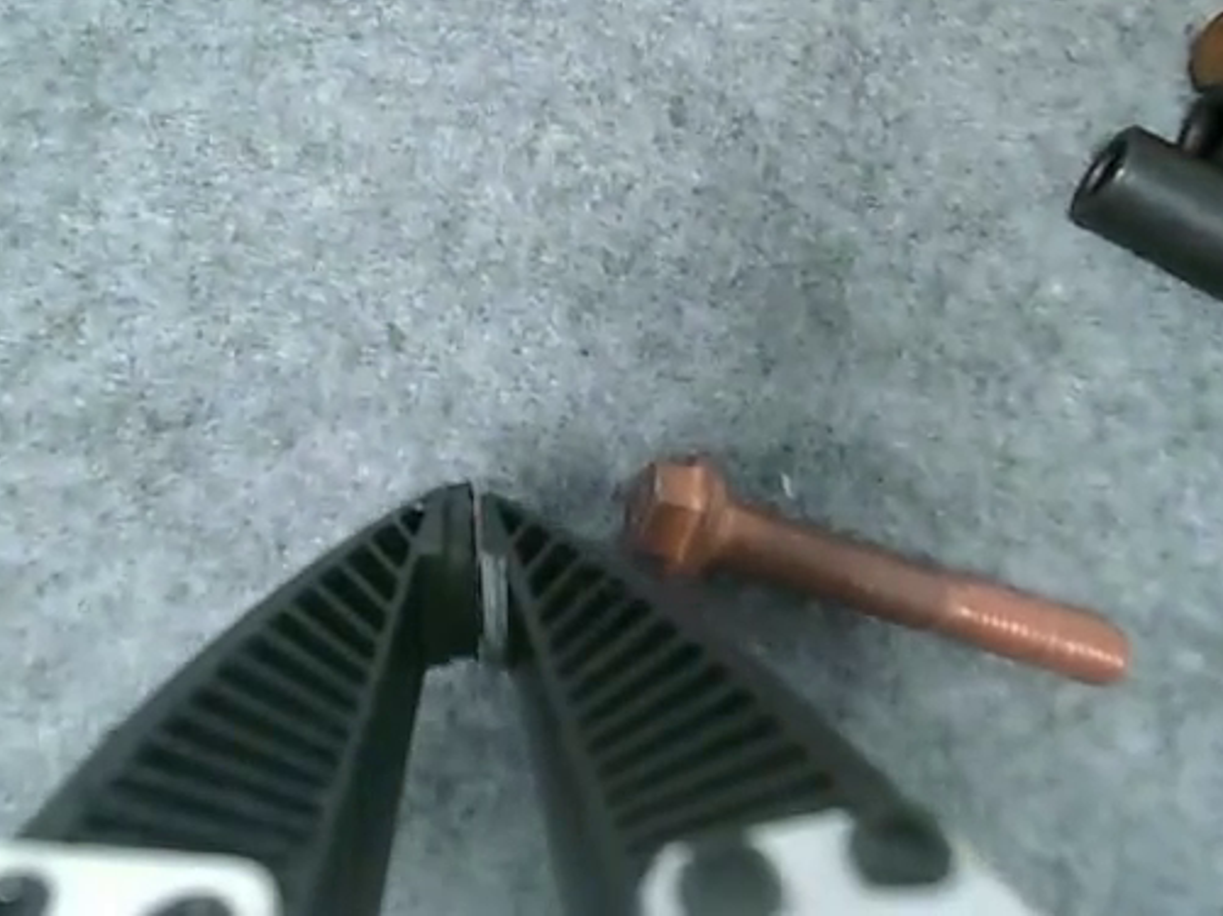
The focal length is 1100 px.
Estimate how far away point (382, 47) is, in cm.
19.2
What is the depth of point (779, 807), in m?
0.082
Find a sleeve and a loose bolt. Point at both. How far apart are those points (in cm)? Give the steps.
Sleeve: at (1194, 216), depth ~ 18.0 cm
Loose bolt: at (865, 577), depth ~ 15.7 cm
Offset across the image ~ 8.0 cm
Depth offset = 18.0 - 15.7 = 2.3 cm
Distance = sqrt(offset across the image**2 + depth offset**2) = sqrt(8.0**2 + 2.3**2) = 8.3 cm
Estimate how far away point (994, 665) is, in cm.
16.4
